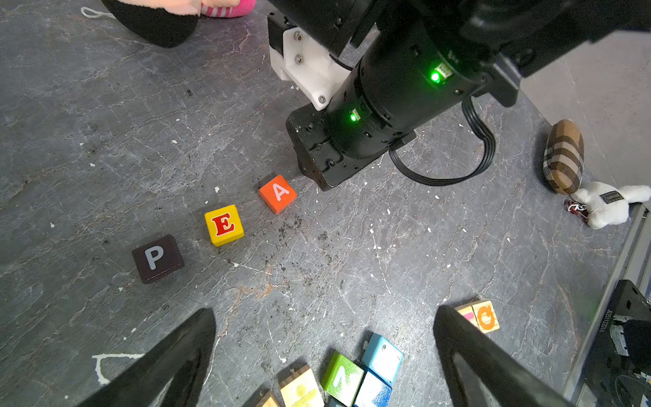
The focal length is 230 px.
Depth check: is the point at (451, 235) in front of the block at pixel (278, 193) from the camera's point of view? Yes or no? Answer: no
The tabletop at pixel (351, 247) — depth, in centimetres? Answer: 26.4 centimetres
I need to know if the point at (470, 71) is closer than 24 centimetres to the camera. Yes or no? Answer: yes
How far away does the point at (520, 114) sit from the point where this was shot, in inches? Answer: 17.7 inches
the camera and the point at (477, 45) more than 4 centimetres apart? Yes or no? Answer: yes
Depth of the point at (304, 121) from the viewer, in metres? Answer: 0.179 metres
